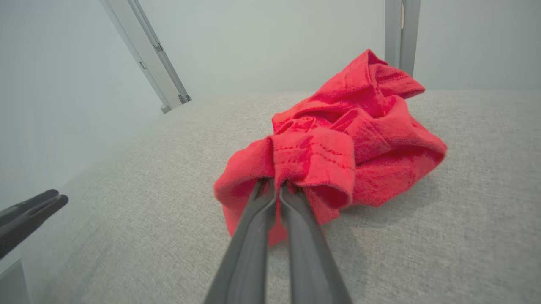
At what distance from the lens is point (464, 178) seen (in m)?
0.158

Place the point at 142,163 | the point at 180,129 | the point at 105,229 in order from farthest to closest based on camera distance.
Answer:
the point at 180,129
the point at 142,163
the point at 105,229

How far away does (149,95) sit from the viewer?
0.996 m

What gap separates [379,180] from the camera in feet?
0.442

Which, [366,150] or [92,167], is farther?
[92,167]

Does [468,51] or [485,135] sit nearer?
[485,135]

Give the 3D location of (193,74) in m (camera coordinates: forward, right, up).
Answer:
(1.001, -0.368, 0.370)

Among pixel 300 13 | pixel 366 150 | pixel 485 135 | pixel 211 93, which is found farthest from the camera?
pixel 211 93

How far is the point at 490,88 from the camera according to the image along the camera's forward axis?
472 mm

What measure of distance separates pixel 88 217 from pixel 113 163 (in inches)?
5.35

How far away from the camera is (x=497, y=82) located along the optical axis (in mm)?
459

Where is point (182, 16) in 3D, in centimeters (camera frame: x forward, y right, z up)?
(80.6, -34.4, 53.2)

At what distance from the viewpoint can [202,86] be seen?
1025mm

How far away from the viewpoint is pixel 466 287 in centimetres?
10.9

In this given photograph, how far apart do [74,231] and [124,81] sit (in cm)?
83.9

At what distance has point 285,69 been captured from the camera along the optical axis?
730 mm

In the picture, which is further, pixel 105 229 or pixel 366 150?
pixel 105 229

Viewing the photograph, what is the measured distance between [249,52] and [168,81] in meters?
0.551

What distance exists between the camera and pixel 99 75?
819mm

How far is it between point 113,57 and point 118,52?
3.2cm

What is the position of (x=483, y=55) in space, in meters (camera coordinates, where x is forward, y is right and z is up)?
(0.446, 0.484, 0.217)

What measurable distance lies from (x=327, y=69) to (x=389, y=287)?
2.098 ft

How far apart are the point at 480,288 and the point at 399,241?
45 millimetres
